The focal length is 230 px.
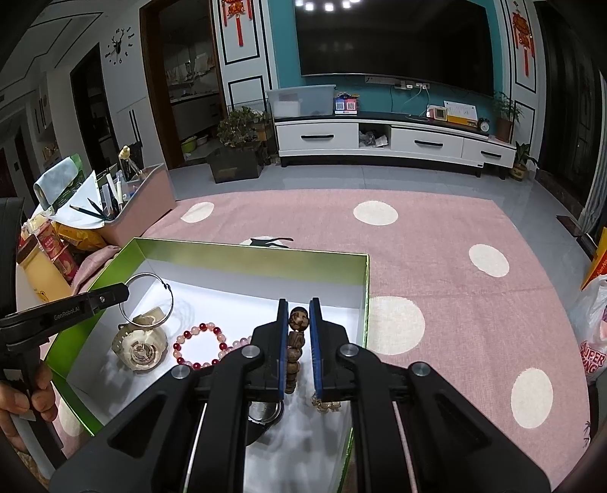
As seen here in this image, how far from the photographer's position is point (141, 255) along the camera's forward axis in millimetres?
254

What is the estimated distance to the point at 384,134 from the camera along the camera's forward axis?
60.96 inches

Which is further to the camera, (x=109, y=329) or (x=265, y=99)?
(x=265, y=99)

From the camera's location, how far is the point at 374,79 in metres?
1.438

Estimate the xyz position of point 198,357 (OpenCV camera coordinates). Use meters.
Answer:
(-0.099, 0.108, 0.194)

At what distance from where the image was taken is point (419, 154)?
1484 mm

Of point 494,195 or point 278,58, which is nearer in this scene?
point 494,195

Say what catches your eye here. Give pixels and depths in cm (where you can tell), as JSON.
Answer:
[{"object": "plastic bag", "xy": [592, 322]}, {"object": "green-walled box", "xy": [243, 252], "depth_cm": 20.8}, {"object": "cream watch", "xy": [142, 347], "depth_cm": 16.8}, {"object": "brown wooden bead bracelet", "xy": [298, 319]}]

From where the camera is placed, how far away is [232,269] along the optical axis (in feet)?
0.745

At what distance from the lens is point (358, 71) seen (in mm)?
1385

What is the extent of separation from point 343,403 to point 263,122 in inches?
75.22

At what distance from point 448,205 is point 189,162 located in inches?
105.80

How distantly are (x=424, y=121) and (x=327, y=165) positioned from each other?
32.62 inches

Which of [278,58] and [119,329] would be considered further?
[278,58]

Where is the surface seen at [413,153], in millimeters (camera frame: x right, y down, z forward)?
(838, -688, 1488)

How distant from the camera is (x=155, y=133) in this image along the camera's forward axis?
197.9cm

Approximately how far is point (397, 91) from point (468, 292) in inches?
74.42

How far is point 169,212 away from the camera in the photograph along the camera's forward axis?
441mm
